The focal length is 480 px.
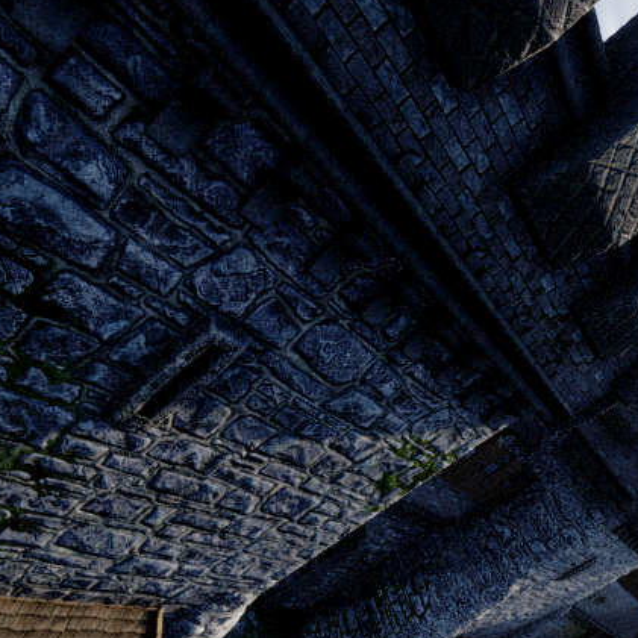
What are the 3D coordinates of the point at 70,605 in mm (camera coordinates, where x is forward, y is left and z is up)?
(8556, 4292, -5028)

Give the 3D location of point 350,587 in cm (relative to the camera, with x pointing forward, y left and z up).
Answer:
(2038, -145, -1180)

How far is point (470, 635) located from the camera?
20.1 m

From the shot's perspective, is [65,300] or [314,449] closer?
[65,300]

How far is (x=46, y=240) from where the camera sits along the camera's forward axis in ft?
15.2

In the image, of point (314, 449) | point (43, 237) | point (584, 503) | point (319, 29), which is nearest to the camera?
point (319, 29)

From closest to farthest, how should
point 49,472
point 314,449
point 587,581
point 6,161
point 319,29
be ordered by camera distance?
point 319,29, point 6,161, point 49,472, point 314,449, point 587,581

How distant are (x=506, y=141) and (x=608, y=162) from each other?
3.12 feet

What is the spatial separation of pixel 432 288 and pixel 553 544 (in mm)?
15252

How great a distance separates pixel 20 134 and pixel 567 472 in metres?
18.6

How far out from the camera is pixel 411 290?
5.66m

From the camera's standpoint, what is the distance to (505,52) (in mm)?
3658

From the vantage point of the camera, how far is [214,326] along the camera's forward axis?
218 inches

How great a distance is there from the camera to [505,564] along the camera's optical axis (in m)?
16.8

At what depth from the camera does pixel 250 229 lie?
5.06m

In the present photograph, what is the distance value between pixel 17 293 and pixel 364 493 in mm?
6732

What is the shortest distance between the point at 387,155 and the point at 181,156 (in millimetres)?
1753

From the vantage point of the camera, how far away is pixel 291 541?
378 inches

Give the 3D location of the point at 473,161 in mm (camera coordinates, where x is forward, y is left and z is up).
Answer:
(4637, -1499, 1491)

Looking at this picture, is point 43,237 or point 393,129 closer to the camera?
point 393,129

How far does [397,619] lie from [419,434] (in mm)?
13554

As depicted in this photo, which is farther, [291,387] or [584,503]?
[584,503]

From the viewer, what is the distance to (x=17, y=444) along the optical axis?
607cm
